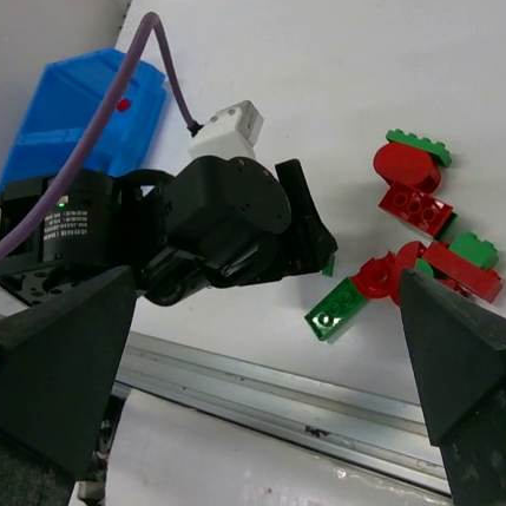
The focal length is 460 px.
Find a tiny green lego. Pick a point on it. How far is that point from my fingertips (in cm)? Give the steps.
Where the fingertips would meet: pixel (264, 279), depth ~ 14.9 cm
Tiny green lego: pixel (339, 306), depth ~ 46.2 cm
Ahead = object depth - fingertip depth = 46.2 - 14.9 = 31.3 cm
Right of the fingertips ~ 6.2 cm
Down from the fingertips ~ 6.7 cm
Total distance = sqrt(ahead**2 + right**2 + down**2) = sqrt(31.3**2 + 6.2**2 + 6.7**2) = 32.6 cm
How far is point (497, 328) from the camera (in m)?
0.094
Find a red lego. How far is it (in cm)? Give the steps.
Location: (431, 216)
Edges: (409, 223), (426, 193)
Size in pixels = sqrt((426 - 409)**2 + (223 - 193)**2) = 34 px
Real size ~ 3.1 cm
Depth = focal length * real size / size in pixels = 460 * 3.1 / 34 = 41.9 cm
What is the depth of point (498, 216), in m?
0.417
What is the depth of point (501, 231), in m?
0.411
